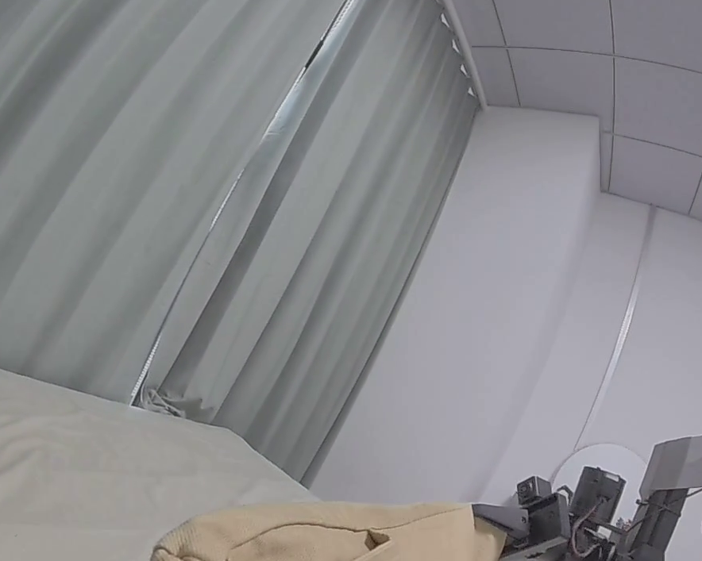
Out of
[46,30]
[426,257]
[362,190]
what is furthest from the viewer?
[426,257]

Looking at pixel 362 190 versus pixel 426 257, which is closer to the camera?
pixel 362 190

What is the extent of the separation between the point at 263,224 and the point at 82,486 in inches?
45.14

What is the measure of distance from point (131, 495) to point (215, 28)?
4.390 feet

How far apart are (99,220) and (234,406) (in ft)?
3.350

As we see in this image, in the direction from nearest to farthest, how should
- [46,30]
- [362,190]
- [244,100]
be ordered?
[46,30] < [244,100] < [362,190]

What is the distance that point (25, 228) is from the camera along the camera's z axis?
0.845m

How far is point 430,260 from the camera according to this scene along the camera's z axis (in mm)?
2578

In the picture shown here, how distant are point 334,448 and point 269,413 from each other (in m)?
0.598

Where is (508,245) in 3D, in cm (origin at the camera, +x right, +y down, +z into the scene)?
(92.1, -22.0, 249.4)

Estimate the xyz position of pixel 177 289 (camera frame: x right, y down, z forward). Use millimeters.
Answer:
(-567, 15, 1293)

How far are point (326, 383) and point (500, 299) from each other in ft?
3.589

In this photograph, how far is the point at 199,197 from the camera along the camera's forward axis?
4.206 feet

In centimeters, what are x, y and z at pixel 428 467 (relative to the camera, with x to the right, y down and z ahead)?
(46.0, 97.8, 213.5)

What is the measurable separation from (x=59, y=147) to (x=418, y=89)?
184.2cm

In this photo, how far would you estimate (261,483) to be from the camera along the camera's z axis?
113.7 cm

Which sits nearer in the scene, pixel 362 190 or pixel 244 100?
pixel 244 100

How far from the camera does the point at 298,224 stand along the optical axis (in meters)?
1.649

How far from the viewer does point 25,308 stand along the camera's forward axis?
2.867ft

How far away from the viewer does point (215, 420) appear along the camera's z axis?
1.627 metres

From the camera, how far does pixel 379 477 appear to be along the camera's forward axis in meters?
2.144

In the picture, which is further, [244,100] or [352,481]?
[352,481]

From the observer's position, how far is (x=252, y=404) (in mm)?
1774
